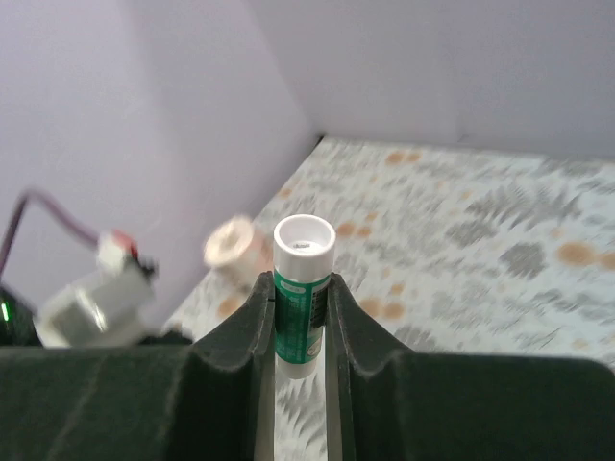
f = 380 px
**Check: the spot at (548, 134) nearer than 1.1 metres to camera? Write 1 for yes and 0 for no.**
1

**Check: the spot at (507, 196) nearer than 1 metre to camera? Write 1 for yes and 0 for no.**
1

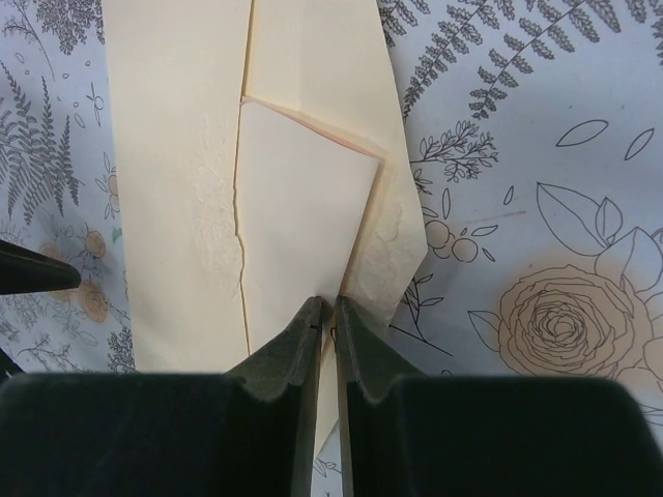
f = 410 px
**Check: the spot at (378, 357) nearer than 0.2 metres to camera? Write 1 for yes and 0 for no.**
1

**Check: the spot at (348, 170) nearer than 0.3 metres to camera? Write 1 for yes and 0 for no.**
1

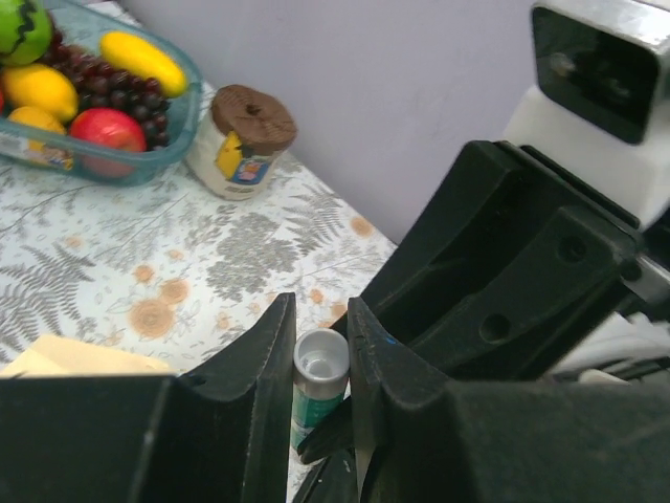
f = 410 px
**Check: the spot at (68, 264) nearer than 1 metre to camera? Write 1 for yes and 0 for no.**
1

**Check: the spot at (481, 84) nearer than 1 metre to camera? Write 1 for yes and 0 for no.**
1

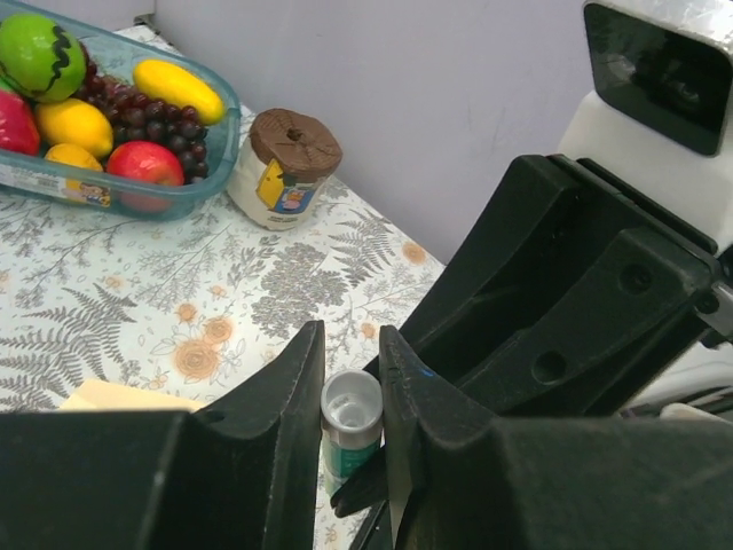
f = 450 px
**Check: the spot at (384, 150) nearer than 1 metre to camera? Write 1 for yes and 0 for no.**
1

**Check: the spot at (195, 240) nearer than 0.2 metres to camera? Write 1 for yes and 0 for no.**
0

